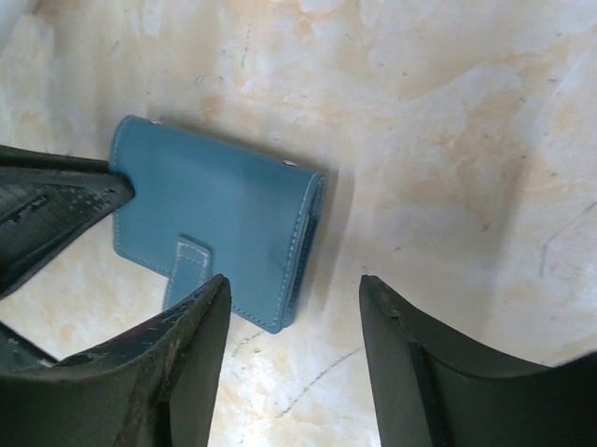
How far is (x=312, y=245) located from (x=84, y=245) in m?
0.170

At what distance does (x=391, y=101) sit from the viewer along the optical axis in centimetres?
15.2

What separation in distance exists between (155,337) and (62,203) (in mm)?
127

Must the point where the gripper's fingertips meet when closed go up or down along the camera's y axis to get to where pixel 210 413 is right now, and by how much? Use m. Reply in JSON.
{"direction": "down", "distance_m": 0.035}

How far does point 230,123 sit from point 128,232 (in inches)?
3.01

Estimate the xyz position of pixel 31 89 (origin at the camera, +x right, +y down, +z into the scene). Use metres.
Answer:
(-0.172, -0.086, 0.261)

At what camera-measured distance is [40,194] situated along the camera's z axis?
178mm

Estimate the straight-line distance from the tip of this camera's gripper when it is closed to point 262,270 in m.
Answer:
0.029

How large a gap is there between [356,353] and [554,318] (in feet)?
0.264

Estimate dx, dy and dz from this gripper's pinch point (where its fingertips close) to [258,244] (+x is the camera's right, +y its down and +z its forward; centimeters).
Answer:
(-1.6, -1.3, 2.3)

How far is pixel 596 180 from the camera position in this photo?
12.5cm

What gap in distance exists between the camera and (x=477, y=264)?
0.485 feet

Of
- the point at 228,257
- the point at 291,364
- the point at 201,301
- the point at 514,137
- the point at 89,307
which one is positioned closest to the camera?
the point at 201,301

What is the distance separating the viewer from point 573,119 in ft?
0.411

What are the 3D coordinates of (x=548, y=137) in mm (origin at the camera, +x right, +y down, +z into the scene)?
(82, -28, 130)

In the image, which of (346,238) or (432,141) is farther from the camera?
(346,238)

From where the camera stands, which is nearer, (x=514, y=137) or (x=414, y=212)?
(x=514, y=137)

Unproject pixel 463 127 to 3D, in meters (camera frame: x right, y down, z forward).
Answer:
(0.058, -0.034, 0.141)

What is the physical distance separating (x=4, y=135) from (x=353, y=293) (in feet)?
0.895

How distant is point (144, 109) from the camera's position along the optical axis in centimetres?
21.5

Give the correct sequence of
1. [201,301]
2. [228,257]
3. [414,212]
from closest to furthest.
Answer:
[201,301] < [414,212] < [228,257]

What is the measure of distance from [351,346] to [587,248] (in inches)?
3.95

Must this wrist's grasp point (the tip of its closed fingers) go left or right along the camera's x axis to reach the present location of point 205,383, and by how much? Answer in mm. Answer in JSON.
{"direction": "left", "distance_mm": 25}

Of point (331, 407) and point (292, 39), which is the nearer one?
point (292, 39)

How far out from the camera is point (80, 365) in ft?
0.227

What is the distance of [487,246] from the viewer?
145 mm

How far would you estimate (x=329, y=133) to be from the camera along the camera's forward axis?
167 millimetres
